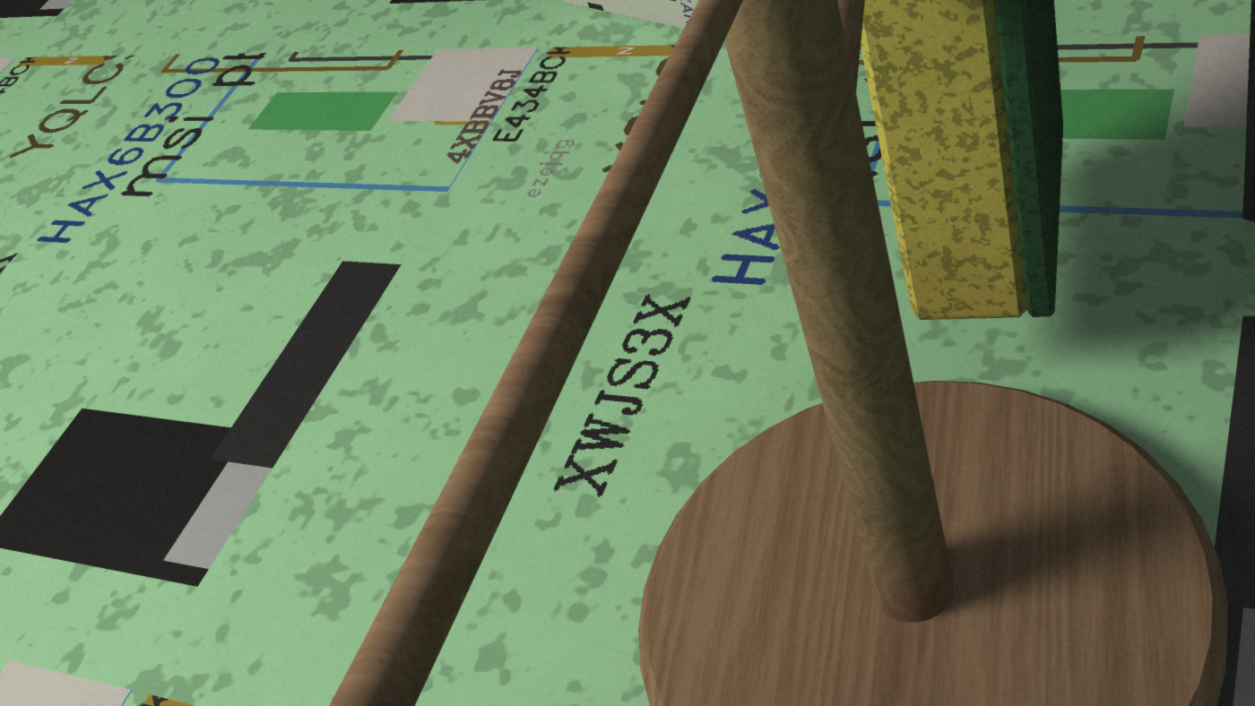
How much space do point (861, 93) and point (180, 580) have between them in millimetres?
259

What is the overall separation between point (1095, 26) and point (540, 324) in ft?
1.25

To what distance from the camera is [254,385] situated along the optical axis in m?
0.44

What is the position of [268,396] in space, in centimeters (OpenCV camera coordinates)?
(-11.2, 1.4, 43.7)

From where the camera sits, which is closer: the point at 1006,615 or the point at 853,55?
the point at 853,55

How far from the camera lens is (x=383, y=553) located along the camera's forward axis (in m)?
0.38

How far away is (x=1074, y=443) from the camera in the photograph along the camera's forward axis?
1.063 feet

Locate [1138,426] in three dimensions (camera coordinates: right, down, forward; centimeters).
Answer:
(12.4, 1.8, 33.9)

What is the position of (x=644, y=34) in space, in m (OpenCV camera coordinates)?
(0.006, -0.118, 0.520)

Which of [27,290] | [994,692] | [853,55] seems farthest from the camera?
[27,290]

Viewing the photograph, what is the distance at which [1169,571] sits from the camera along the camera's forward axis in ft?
0.97

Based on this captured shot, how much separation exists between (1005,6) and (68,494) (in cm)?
31.3

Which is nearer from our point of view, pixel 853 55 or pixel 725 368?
pixel 853 55

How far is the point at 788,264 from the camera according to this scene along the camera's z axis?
0.774 feet

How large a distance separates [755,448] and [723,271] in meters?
0.08

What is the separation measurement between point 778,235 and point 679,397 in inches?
6.26

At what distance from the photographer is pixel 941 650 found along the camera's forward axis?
0.974ft

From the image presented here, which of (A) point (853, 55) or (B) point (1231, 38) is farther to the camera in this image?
(B) point (1231, 38)

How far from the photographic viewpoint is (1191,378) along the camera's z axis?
0.34 m

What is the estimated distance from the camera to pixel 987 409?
338mm

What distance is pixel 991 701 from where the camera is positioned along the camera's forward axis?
0.29 metres

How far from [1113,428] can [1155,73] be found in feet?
0.49

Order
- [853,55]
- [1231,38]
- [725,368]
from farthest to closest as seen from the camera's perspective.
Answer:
1. [1231,38]
2. [725,368]
3. [853,55]
